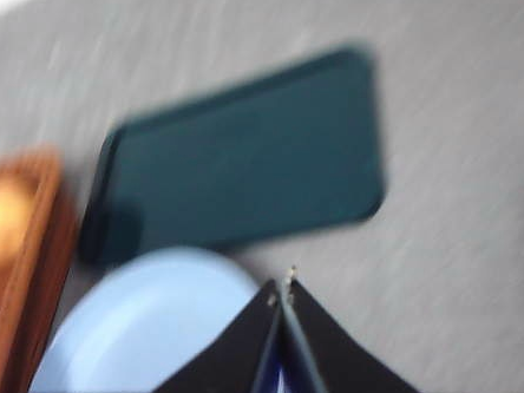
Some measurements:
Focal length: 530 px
Could you estimate how far the brown wicker basket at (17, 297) is from the fingertips of the gripper? Tell me briefly.
318 millimeters from the fingertips.
Which way should the end effector shift to line up with the pale blue plate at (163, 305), left or right? Tell me briefly.
Going by the photo, left.
tcp to the pale blue plate along the approach axis, how far
Tell me briefly.
Roughly 222 millimeters.
